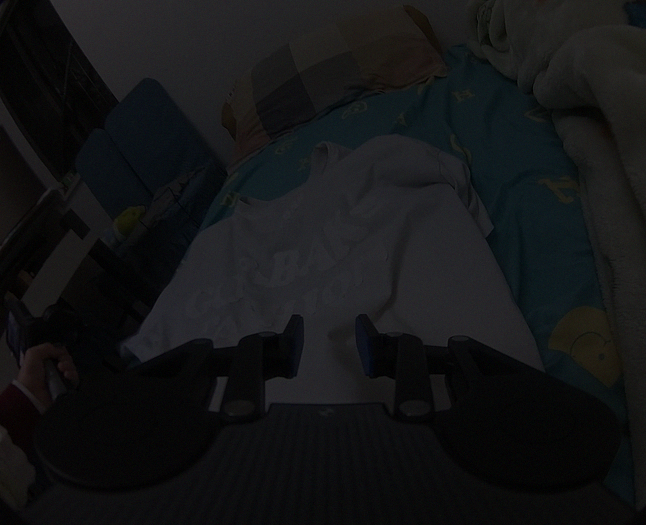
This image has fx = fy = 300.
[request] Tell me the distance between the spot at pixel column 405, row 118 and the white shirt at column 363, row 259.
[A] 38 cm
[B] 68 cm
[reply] [A]
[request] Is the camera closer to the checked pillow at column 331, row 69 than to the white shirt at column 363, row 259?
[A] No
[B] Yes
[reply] [A]
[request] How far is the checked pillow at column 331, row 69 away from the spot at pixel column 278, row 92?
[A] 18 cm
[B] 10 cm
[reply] [A]
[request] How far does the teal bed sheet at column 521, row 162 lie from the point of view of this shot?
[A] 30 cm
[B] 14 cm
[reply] [A]
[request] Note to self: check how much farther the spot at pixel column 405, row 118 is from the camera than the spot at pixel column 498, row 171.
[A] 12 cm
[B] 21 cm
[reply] [B]
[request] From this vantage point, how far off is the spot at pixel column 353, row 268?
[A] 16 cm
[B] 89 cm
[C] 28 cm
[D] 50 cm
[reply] [C]
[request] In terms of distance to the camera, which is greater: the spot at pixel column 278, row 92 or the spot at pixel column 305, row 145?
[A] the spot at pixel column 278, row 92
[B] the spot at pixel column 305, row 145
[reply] [A]
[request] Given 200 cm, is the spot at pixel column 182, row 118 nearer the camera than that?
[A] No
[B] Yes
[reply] [B]
